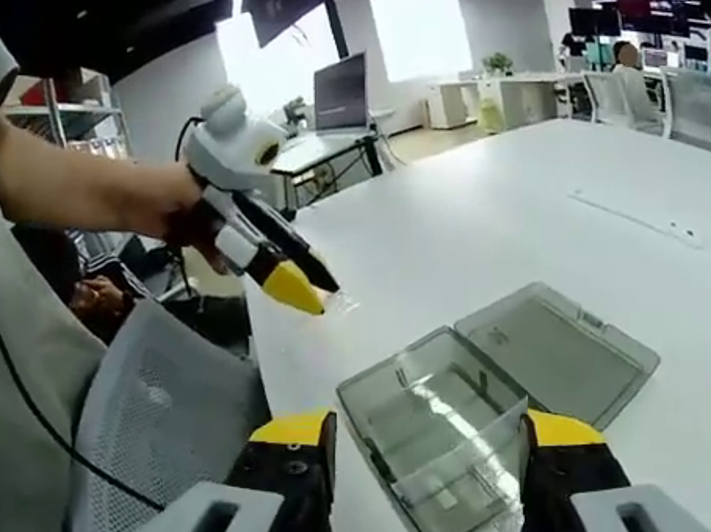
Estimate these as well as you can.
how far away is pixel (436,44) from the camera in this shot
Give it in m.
3.98 metres
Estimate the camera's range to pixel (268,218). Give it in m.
0.29 metres
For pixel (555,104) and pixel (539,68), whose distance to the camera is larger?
pixel (539,68)
